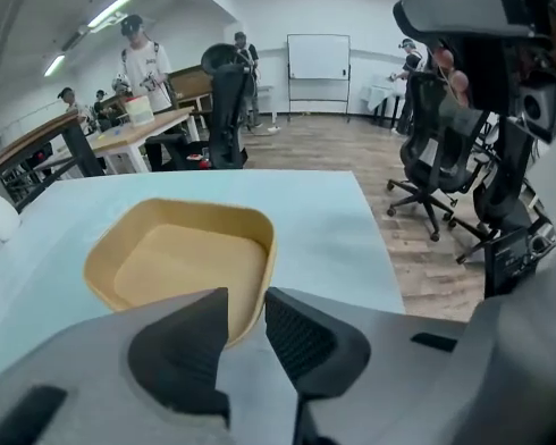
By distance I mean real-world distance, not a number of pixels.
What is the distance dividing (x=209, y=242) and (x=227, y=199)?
0.080 metres

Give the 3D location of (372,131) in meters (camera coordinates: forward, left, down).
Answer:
(2.817, -1.816, -1.627)

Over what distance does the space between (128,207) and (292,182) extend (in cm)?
27.0

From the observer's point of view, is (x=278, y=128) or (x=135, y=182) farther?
(x=278, y=128)

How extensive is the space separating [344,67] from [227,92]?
3.561 metres

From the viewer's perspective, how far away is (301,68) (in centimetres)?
275.1

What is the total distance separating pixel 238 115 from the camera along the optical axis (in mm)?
943

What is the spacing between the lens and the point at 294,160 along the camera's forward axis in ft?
6.426

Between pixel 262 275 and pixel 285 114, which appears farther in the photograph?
pixel 285 114

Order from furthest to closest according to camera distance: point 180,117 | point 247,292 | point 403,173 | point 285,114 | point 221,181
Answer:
point 285,114, point 403,173, point 180,117, point 221,181, point 247,292

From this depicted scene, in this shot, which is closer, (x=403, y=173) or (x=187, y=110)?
(x=187, y=110)

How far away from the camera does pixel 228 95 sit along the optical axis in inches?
28.94

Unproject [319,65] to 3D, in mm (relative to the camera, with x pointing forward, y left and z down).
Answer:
(2679, -987, -3109)

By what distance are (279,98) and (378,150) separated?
2435 mm

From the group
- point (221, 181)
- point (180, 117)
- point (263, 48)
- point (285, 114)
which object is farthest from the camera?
point (285, 114)

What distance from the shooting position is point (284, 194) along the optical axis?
234 millimetres

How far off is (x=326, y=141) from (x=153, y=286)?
2.715m

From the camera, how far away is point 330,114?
3.517 m

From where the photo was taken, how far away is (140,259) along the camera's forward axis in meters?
0.146

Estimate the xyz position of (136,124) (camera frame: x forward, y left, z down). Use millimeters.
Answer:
(818, 958, -678)

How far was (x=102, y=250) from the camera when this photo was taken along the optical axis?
0.113 metres

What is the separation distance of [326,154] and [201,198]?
212.9cm

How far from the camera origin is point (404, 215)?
129.7 cm
